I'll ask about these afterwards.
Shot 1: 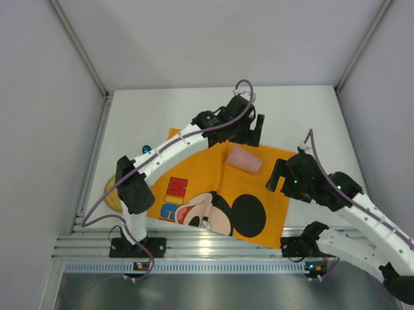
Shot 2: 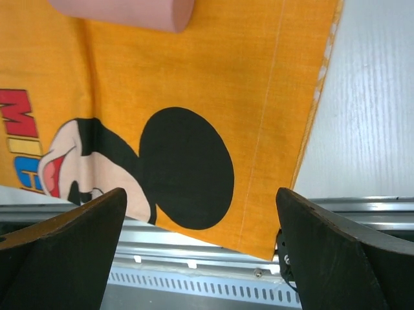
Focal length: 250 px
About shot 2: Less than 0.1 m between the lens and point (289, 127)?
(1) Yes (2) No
(2) No
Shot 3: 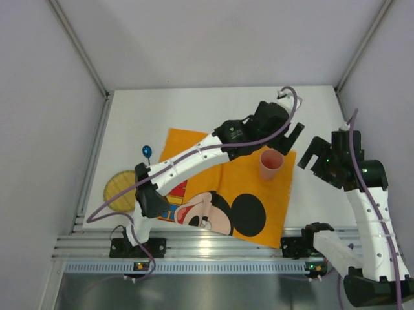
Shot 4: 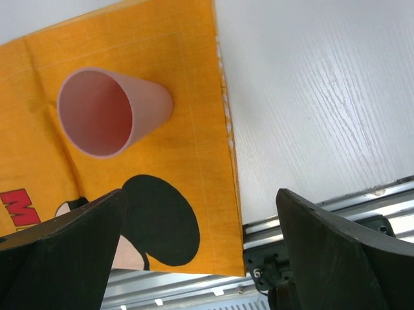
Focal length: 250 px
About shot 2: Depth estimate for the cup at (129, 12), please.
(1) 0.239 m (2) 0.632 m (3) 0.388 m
(1) 0.239 m
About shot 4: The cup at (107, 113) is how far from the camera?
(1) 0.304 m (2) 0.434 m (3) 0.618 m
(1) 0.304 m
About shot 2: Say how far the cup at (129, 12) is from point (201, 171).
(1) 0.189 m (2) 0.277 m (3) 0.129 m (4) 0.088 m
(1) 0.189 m
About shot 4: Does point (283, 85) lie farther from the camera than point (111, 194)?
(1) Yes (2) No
(1) Yes
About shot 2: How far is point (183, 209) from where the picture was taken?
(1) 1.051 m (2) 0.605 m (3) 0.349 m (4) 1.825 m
(3) 0.349 m
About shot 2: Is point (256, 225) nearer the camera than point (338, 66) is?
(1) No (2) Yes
(1) No
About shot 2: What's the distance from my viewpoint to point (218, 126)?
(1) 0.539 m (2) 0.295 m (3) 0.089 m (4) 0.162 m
(2) 0.295 m
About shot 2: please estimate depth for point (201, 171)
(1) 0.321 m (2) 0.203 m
(1) 0.321 m
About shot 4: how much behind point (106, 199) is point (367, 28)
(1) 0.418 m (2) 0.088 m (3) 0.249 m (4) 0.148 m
(4) 0.148 m
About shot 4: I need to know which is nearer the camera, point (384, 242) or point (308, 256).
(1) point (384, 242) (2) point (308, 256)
(1) point (384, 242)
